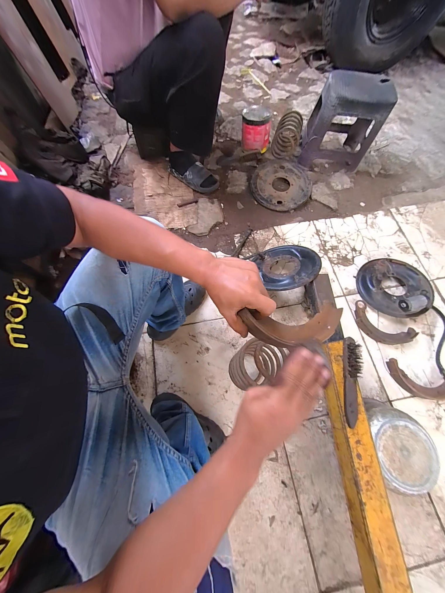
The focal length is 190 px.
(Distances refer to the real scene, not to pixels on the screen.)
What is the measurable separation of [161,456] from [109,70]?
3.854ft

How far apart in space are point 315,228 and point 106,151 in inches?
46.01

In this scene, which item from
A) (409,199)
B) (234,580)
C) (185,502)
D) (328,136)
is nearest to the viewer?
(185,502)

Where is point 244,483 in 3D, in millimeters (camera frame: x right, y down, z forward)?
(26, 220, 226)

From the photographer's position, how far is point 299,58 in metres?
1.375

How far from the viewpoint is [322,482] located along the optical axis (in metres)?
0.600

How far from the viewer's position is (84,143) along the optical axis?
100.4 centimetres

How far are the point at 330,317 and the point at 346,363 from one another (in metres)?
0.277

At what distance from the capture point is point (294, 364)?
0.249 meters

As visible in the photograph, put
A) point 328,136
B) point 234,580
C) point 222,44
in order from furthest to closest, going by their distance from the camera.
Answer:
point 328,136, point 222,44, point 234,580

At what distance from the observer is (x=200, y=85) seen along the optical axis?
58.6 centimetres

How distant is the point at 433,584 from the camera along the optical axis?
0.521 meters

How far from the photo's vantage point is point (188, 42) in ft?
1.648

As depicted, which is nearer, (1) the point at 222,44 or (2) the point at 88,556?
(2) the point at 88,556

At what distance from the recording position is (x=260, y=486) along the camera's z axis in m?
0.596

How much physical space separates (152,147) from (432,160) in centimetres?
150.6

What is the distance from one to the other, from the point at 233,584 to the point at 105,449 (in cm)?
24.7

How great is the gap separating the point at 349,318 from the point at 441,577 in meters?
0.727

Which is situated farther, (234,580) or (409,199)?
(409,199)

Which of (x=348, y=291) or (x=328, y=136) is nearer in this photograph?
(x=348, y=291)

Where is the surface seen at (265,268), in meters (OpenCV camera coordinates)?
(0.175, -0.112, 0.779)

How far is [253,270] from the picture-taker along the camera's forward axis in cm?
28.8

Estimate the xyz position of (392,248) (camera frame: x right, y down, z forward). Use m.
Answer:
(0.778, -0.219, 0.880)
